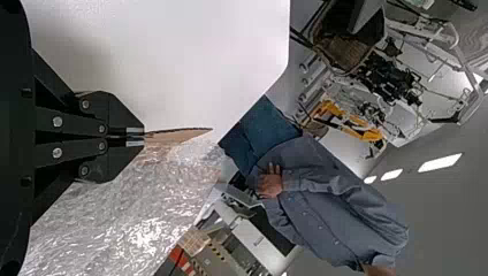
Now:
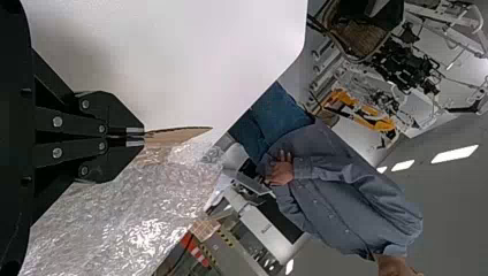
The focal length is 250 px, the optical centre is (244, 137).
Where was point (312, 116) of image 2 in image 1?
[300, 129]
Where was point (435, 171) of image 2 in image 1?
[422, 180]
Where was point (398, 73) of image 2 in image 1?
[383, 85]
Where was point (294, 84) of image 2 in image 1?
[283, 96]
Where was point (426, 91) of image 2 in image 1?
[409, 102]
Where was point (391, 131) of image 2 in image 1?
[379, 141]
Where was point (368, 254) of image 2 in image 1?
[358, 265]
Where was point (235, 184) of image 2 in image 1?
[225, 197]
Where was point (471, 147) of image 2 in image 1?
[455, 156]
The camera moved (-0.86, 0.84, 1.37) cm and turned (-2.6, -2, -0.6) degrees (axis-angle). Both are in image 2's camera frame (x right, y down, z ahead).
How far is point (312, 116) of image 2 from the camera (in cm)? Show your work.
Same point in image 1: (300, 129)
Lens distortion: small
With the camera's turn undone = (300, 129) rotated by (2.6, 2, 0.6) degrees = (310, 118)
Shift in x = 310 - 312 = -2 px, too small to triangulate
Depth ≈ 109.3 cm
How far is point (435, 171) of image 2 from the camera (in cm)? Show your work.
Same point in image 1: (422, 180)
Lens distortion: small
With the camera's turn undone = (422, 180) rotated by (2.6, 2, 0.6) degrees = (434, 171)
Shift in x = 434 - 435 = -1 px, too small to triangulate
Depth ≈ 460.0 cm
